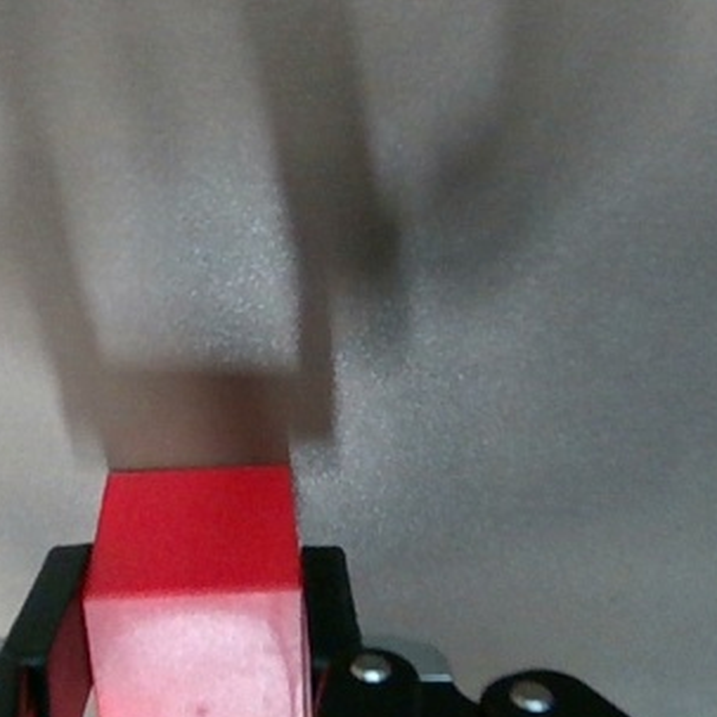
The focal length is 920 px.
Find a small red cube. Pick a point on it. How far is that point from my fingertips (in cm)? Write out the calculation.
Where the fingertips would meet: pixel (196, 594), depth ≈ 16.4 cm
Small red cube: pixel (195, 576), depth ≈ 14.5 cm
Forward = object depth - fingertip depth = 14.5 - 16.4 = -1.9 cm
Right of the fingertips ≈ 0.1 cm
Down from the fingertips ≈ -1.0 cm
Straight-line distance = sqrt(forward^2 + right^2 + down^2) = sqrt((-1.9)^2 + 0.1^2 + (-1.0)^2) = 2.1 cm
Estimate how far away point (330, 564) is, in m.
0.150
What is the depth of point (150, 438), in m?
0.172
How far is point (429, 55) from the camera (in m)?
0.136
